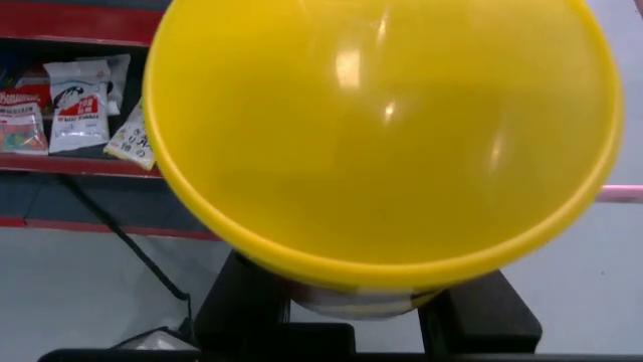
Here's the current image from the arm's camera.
(1) What distance separates the spot at pixel (x=80, y=300) from the camera? Tell me briefly.
Solution: Depth: 1074 mm.
(2) depth from camera for the spot at pixel (x=95, y=186)
Tell me briefly.
Solution: It's 1122 mm away.
(3) The spot at pixel (x=547, y=287) or the spot at pixel (x=48, y=274), farther from camera? Tell me briefly.
Solution: The spot at pixel (x=547, y=287) is further away.
(4) Using depth, how far is the spot at pixel (x=547, y=287) from the spot at pixel (x=621, y=325)? Tell me briefly.
Solution: Roughly 278 mm.
